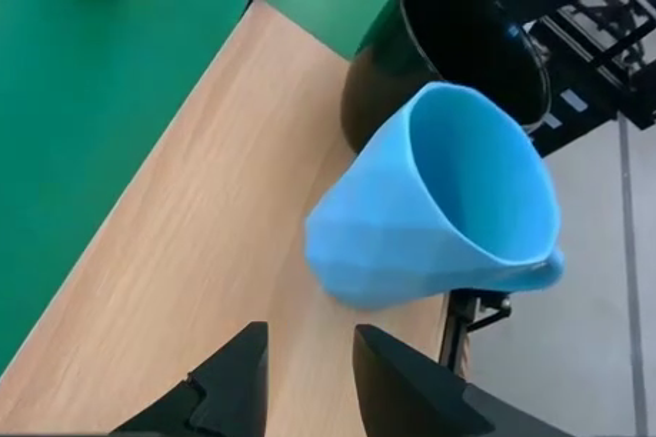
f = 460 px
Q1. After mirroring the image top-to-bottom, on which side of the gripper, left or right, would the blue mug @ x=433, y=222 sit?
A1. right

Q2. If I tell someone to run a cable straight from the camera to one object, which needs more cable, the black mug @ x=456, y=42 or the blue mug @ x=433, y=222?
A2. the black mug

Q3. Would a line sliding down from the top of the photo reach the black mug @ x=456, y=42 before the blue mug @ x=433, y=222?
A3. yes

